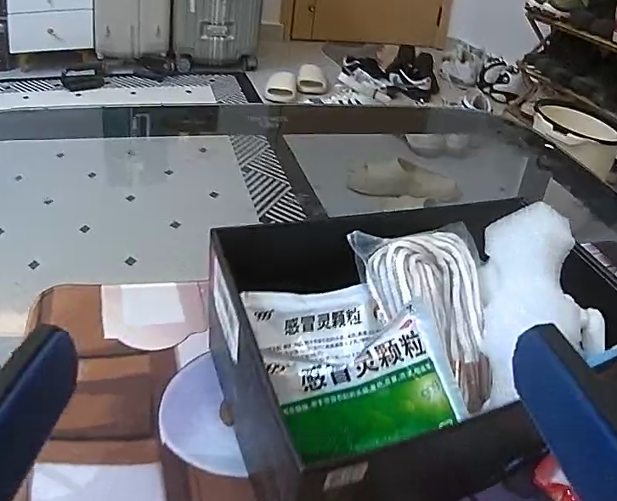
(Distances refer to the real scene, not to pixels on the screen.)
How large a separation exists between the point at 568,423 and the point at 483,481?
0.132 meters

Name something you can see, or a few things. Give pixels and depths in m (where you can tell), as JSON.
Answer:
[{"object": "black box", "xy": [383, 468], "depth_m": 0.149}, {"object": "green-and-white medicine packet", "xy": [366, 378], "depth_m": 0.195}, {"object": "bagged white rope", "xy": [427, 284]}]

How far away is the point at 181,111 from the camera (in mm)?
522

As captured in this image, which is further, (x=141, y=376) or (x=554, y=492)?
(x=141, y=376)

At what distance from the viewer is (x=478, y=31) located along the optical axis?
2.391m

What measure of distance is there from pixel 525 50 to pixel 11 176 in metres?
2.285

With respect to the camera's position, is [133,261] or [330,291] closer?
[330,291]

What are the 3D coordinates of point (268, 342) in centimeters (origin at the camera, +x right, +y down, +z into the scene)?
(-1.6, 3.8, 21.4)

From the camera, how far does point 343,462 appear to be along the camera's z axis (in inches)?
5.44

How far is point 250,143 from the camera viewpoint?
48.1 centimetres

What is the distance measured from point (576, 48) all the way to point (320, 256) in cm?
189.9

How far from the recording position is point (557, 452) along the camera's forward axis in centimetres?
9.0

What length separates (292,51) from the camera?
2289 mm

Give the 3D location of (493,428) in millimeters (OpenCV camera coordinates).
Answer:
(62, 61, 162)

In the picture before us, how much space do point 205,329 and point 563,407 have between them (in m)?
0.209

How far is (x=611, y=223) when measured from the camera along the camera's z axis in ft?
1.394

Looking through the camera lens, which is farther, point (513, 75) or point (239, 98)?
point (513, 75)

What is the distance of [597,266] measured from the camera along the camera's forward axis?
0.229 metres
